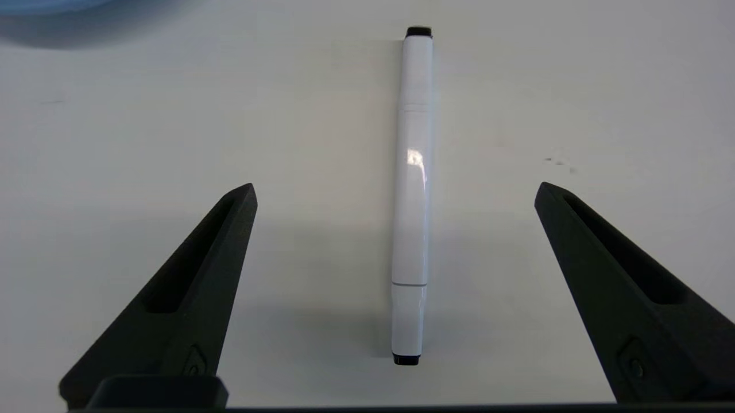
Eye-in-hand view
the slim white-barrelled black marker width estimate - 1.7cm.
depth to the slim white-barrelled black marker - 17.6cm.
the slim white-barrelled black marker maximum length - 15.7cm.
